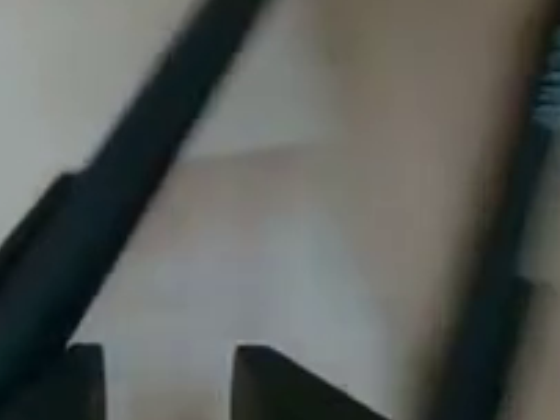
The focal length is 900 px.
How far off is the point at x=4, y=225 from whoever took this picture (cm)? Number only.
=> 13.8
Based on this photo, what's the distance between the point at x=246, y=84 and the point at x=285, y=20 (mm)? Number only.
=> 14
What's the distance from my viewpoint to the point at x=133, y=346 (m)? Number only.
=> 0.137
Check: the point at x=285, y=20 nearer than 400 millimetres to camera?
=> Yes.
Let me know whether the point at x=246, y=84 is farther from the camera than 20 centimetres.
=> No.
